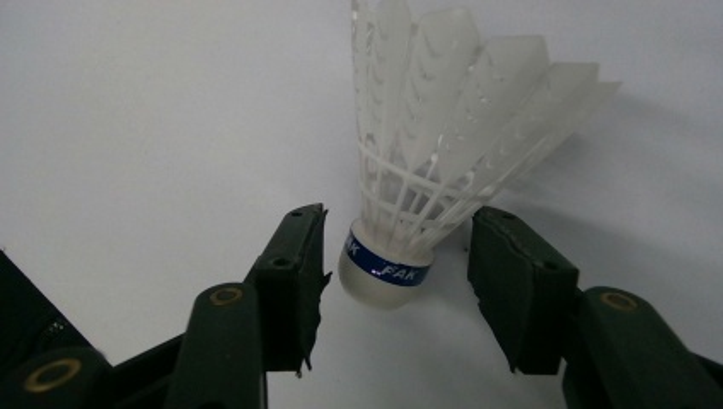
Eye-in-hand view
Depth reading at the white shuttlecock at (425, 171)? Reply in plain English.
Around 2.7 in.

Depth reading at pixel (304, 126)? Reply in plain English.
Around 5.4 in.

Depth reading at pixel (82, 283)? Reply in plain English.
Around 6.9 in.

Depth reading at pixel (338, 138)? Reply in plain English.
Around 5.2 in.

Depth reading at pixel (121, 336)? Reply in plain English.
Around 6.5 in.

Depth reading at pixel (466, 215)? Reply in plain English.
Around 3.0 in.

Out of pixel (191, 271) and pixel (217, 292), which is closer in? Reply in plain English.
It looks like pixel (217, 292) is nearer.

